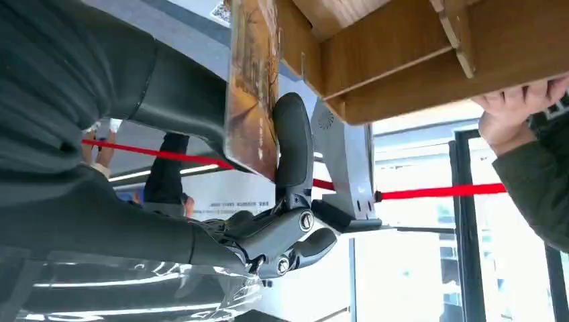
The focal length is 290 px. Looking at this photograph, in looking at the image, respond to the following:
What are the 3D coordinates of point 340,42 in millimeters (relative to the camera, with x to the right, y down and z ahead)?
(47, -102, 244)

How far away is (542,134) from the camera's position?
792 mm

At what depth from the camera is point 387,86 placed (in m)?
0.241

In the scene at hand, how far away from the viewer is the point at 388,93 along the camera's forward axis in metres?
0.241

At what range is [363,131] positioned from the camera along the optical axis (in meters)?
1.459

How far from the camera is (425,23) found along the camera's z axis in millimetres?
192

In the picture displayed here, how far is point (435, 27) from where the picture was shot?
18.6cm

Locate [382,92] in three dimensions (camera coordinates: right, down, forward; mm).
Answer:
(82, -60, 245)

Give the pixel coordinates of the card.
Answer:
(254,86)

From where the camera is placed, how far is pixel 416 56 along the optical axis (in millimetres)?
194

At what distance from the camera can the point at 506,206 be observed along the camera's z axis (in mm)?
2687
